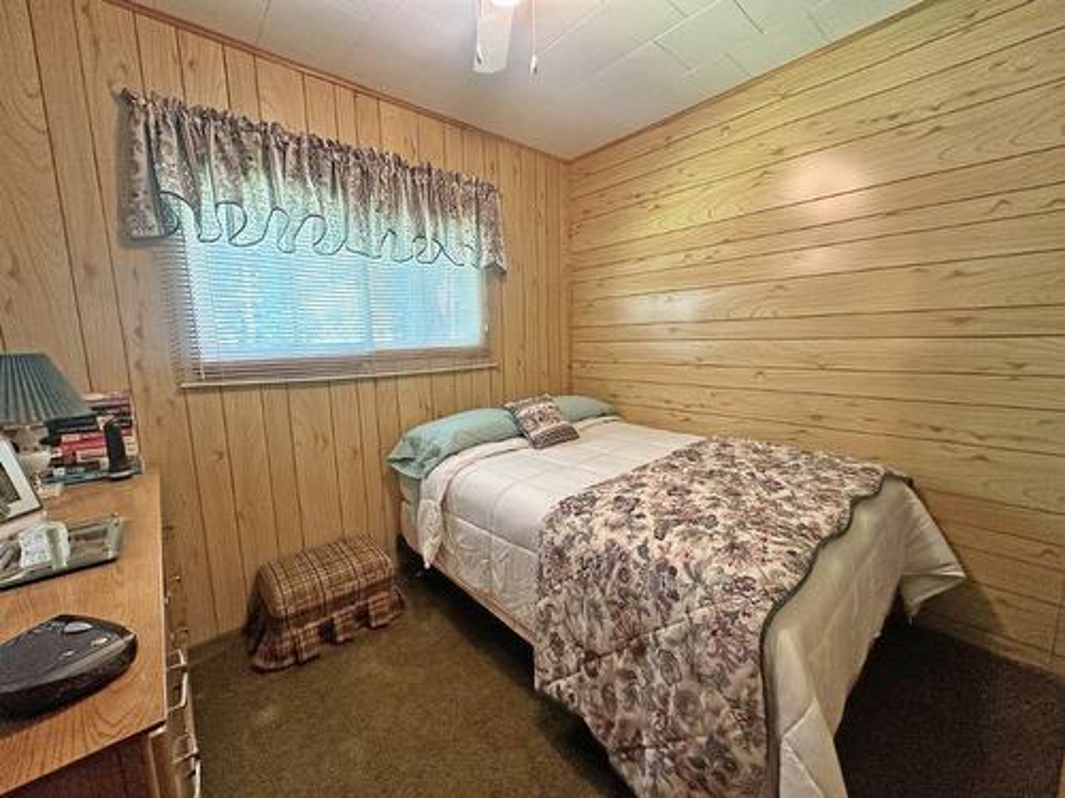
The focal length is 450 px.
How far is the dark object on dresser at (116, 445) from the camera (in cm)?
159.1
